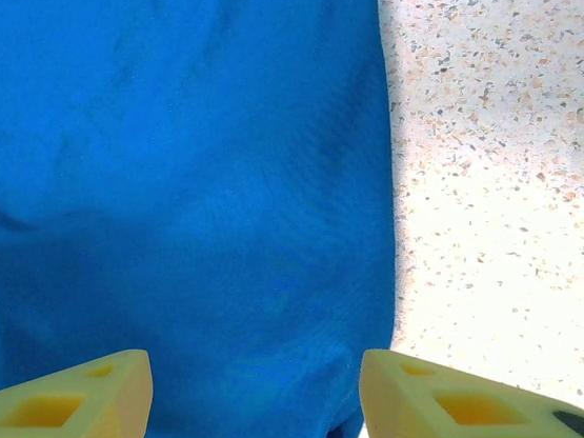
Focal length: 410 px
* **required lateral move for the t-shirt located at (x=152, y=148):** Left.
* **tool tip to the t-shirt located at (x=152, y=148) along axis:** 169 millimetres.
